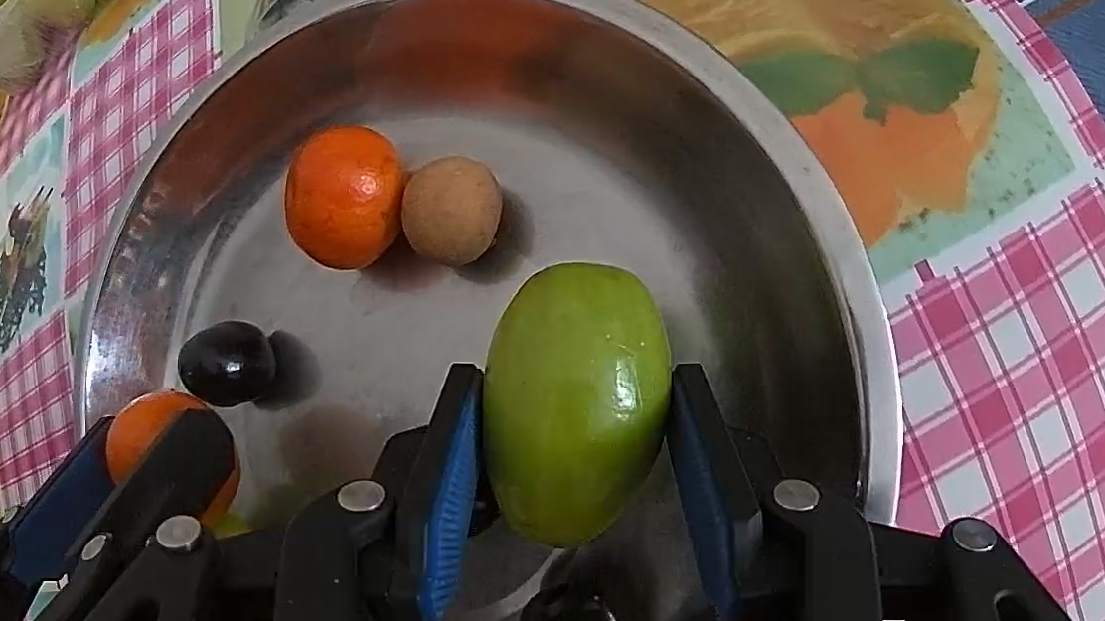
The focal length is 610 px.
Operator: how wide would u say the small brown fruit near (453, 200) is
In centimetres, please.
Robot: 2.4
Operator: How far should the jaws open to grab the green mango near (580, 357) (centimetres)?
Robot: 3.4
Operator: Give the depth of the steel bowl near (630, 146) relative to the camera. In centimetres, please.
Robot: 14.6
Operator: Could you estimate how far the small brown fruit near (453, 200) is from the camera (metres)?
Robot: 0.142
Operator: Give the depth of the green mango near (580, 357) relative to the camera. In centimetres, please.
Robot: 10.4
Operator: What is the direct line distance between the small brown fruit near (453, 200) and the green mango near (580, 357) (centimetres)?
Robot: 5.6
